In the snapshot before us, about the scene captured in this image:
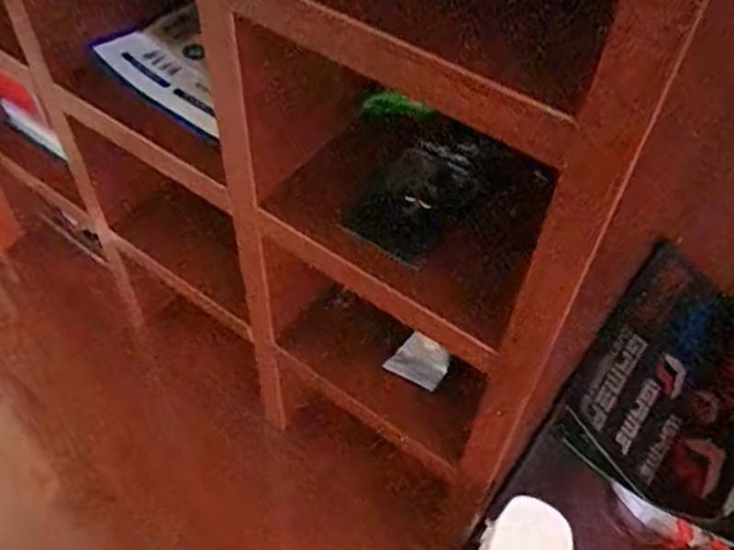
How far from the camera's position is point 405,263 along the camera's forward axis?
0.413 meters

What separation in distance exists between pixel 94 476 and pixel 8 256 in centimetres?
20.2

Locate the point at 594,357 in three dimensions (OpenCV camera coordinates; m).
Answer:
(0.167, 0.061, 0.507)

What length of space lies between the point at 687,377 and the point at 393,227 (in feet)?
0.914

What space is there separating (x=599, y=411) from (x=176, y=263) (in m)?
0.325

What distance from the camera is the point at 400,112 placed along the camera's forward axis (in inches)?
13.74

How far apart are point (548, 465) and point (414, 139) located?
0.806ft

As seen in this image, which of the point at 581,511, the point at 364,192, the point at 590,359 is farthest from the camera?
the point at 590,359

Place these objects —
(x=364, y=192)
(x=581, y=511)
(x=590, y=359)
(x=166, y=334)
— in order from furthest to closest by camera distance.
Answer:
(x=166, y=334) > (x=590, y=359) > (x=581, y=511) > (x=364, y=192)

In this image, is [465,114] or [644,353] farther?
[644,353]

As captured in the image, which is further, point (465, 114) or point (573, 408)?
point (573, 408)

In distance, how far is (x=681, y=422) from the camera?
501 mm

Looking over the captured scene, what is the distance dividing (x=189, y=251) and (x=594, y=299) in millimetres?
309

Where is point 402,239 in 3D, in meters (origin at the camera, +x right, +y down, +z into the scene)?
(0.020, -0.020, 0.400)

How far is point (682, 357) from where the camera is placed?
0.527 metres

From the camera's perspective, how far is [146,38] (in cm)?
38.6

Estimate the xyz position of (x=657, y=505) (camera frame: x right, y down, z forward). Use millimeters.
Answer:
(195, 155, 465)

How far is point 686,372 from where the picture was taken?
521 millimetres

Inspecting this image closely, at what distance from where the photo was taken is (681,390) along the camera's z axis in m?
0.513

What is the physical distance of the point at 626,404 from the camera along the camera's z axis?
49.7cm

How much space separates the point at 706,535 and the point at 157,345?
429 mm

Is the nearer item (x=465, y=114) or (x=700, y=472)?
(x=465, y=114)

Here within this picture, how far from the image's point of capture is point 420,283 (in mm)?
422
